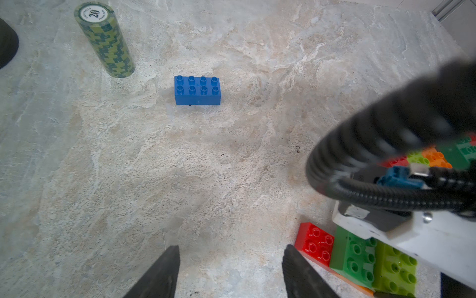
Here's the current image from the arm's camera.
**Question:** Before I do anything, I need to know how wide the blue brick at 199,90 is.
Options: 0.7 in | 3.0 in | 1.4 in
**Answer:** 1.4 in

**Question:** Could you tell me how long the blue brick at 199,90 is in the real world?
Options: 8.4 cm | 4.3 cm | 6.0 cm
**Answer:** 6.0 cm

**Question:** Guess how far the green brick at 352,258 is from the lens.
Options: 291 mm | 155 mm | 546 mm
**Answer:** 155 mm

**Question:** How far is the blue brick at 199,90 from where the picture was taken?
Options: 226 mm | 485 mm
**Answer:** 226 mm

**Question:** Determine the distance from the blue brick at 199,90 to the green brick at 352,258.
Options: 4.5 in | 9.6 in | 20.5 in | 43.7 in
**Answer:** 9.6 in

